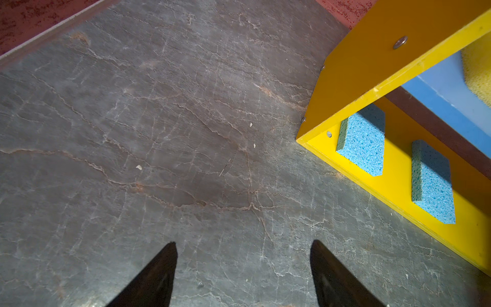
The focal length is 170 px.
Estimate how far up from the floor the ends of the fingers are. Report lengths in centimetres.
10.3cm.
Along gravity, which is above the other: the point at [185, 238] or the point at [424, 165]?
The point at [424, 165].
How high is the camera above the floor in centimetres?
20.3cm.
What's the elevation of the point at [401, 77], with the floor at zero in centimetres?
13.8cm.
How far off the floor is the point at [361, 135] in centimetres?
2.7cm.
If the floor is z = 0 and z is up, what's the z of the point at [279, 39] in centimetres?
0.0cm.
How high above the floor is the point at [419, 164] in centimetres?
2.4cm.
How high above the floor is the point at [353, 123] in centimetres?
2.7cm.
